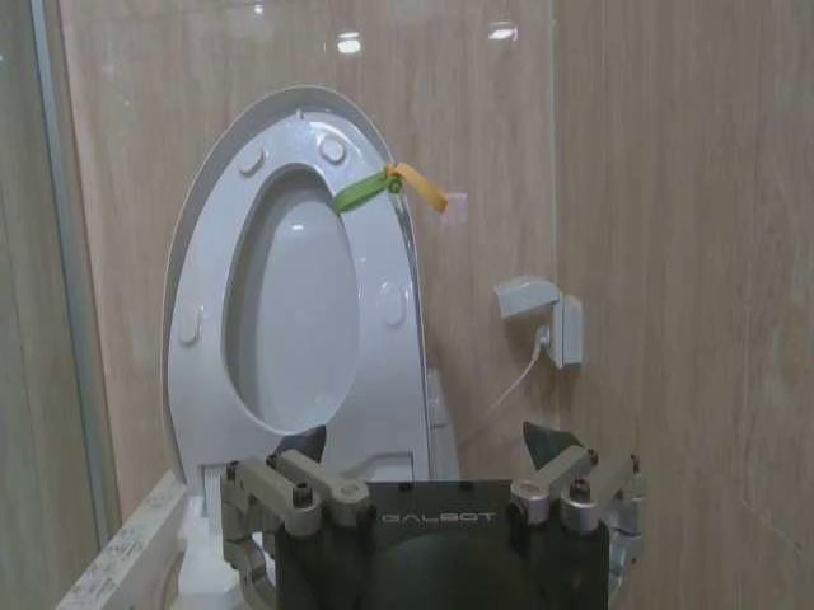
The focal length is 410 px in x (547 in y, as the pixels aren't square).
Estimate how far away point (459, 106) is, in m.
0.890
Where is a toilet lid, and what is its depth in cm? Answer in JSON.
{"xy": [293, 324], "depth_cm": 64.8}
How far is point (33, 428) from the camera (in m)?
0.851
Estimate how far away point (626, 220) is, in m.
0.593
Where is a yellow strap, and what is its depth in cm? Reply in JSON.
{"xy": [391, 170], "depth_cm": 58.6}
